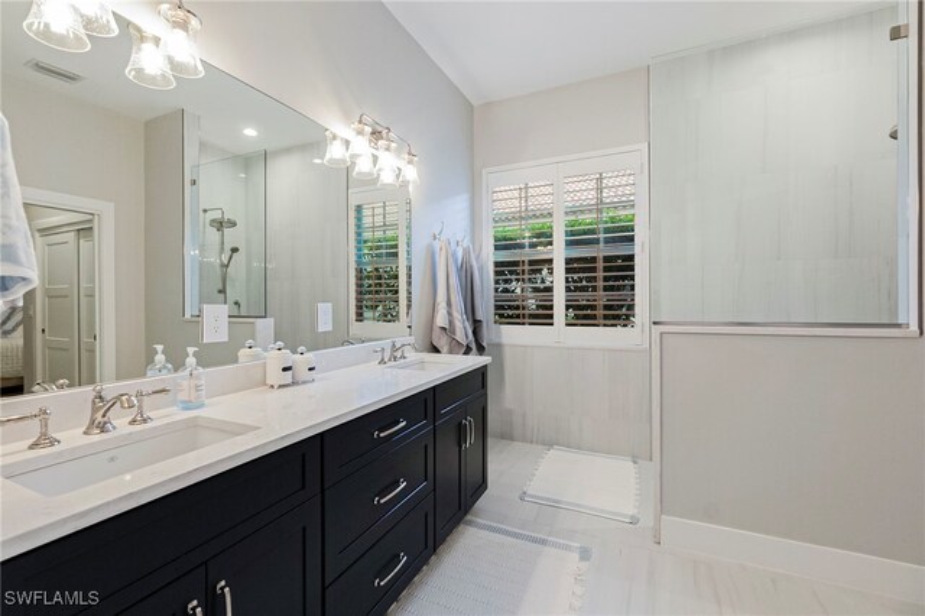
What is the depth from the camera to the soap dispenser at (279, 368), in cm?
152.6
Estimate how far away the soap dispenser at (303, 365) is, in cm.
163.0
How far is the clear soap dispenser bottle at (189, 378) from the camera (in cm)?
122.3
